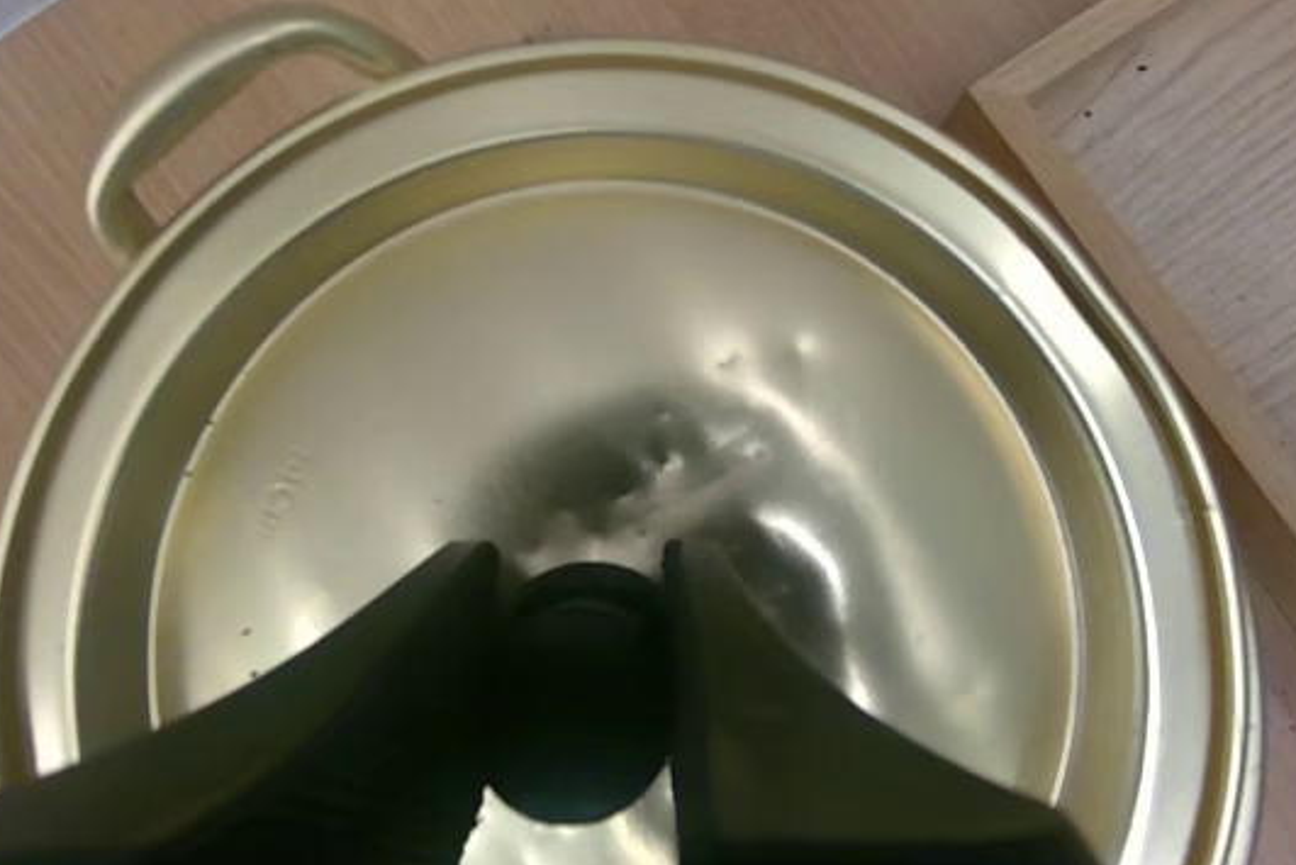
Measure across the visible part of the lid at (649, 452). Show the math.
True span ≈ 16.2 cm
Edge pixels: (63, 379), (1221, 524)
Apparent span = √((1221 − 63)² + (524 − 379)²) = 1167 px
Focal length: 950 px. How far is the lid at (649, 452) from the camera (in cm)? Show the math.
Distance from the camera = focal length × true span ÷ apparent span = 950 × 16.2 ÷ 1167 = 13.2 cm
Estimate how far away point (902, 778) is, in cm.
6.5
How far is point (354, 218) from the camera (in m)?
0.14
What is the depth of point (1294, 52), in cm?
19.8
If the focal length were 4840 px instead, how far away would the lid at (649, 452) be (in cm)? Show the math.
Distance from the camera = focal length × true span ÷ apparent span = 4840 × 16.2 ÷ 1167 = 67.2 cm
